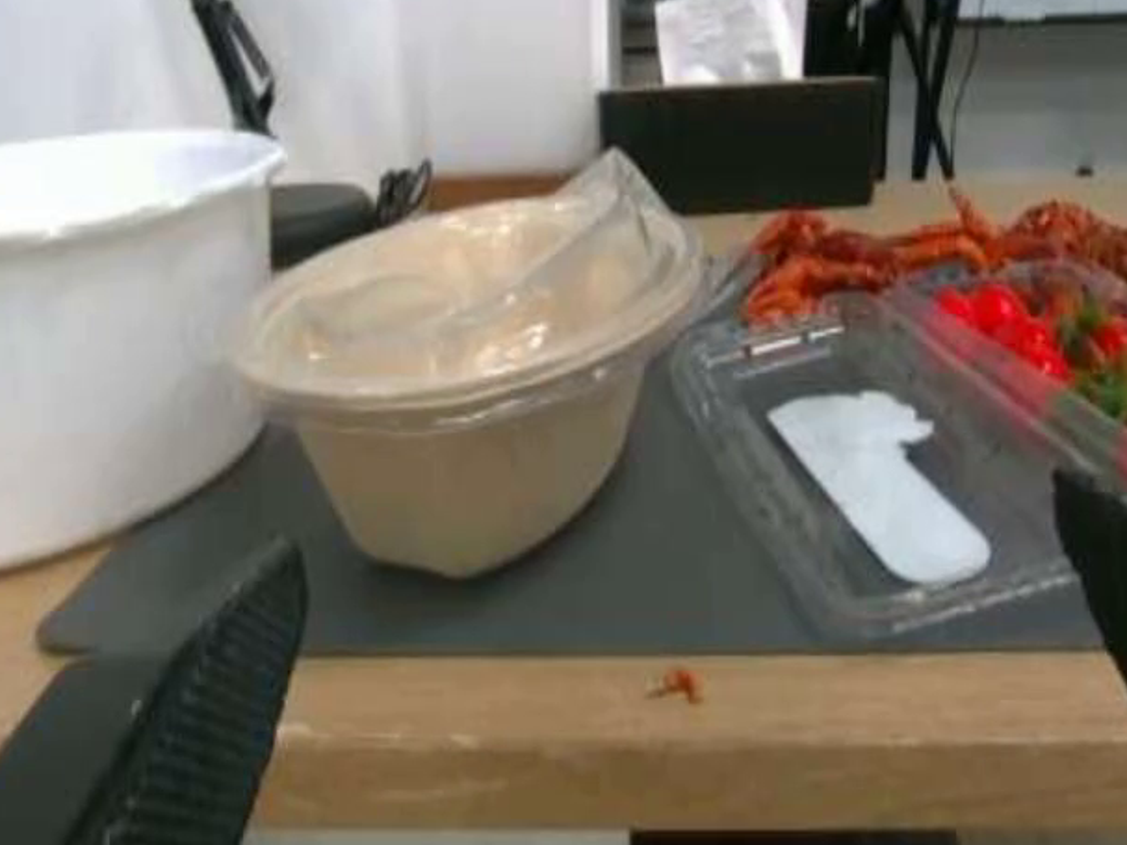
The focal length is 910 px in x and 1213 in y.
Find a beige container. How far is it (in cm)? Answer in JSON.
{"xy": [470, 353], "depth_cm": 25.6}
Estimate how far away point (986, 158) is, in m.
2.90
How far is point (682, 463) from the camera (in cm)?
36.9
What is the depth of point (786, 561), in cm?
29.5
